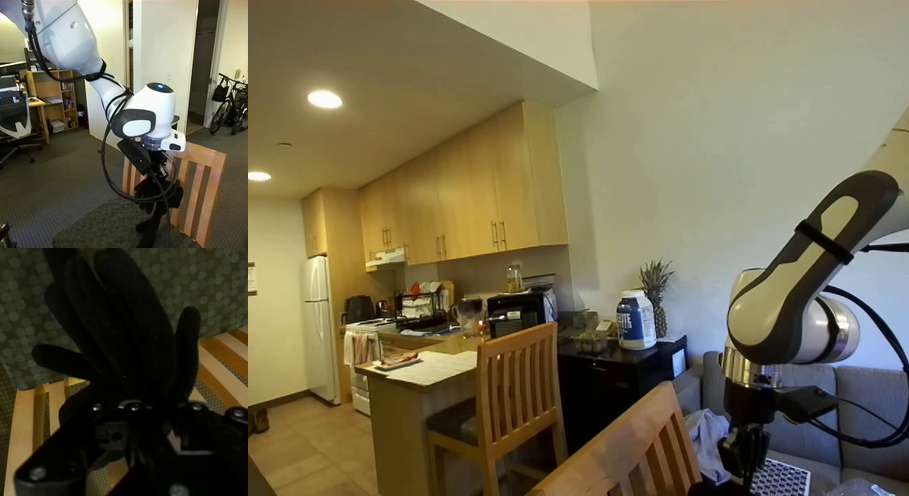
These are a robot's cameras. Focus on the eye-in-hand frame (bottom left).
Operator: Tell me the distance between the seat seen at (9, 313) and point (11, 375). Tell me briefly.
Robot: The real-world distance between the seat seen at (9, 313) and point (11, 375) is approximately 10.4cm.
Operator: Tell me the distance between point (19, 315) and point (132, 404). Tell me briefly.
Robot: The real-world distance between point (19, 315) and point (132, 404) is approximately 30.3cm.
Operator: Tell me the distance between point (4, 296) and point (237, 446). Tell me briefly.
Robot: The real-world distance between point (4, 296) and point (237, 446) is approximately 36.0cm.
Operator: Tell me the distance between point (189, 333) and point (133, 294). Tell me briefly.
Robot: The real-world distance between point (189, 333) and point (133, 294) is approximately 4.7cm.
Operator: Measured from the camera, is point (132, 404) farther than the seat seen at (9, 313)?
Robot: nope
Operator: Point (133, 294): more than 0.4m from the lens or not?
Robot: nope
